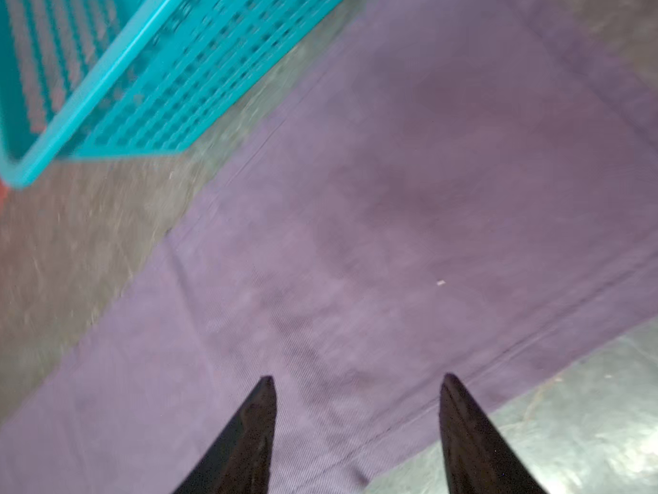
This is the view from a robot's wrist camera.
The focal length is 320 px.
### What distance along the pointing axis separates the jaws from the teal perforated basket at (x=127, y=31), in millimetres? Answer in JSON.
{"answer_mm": 107}

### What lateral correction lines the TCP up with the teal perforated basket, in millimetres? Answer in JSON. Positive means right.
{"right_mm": -102}

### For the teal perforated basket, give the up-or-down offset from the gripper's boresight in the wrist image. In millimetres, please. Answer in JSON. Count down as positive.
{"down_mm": -91}

